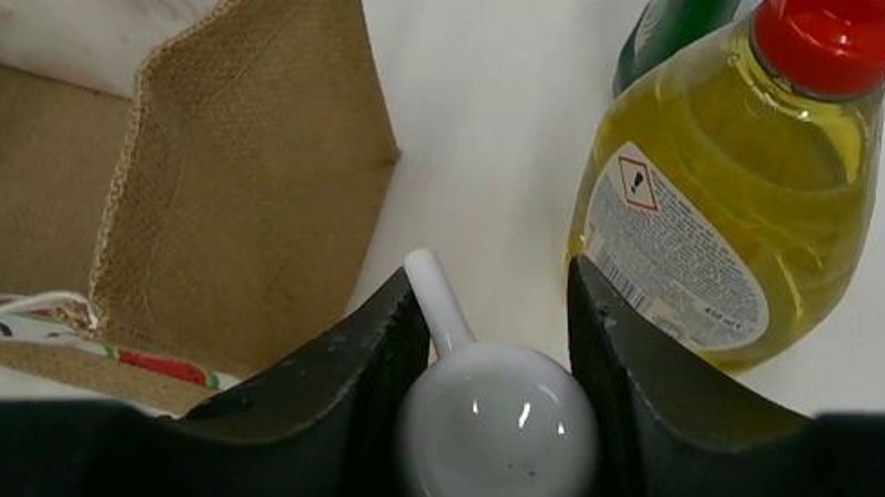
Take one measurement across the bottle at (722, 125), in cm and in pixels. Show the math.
Physical size: about 7.5 cm
Opposite edges: (619, 98), (877, 167)
Size in pixels = sqrt((877 - 619)^2 + (167 - 98)^2) = 267 px
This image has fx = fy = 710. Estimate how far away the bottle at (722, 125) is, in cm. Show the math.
Depth = focal length * physical size / size in pixels = 710 * 7.5 / 267 = 19.9 cm
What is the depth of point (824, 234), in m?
0.18
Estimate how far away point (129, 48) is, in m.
0.32
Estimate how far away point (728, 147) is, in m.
0.17
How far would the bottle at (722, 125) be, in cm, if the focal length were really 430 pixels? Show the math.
Depth = focal length * physical size / size in pixels = 430 * 7.5 / 267 = 12.1 cm
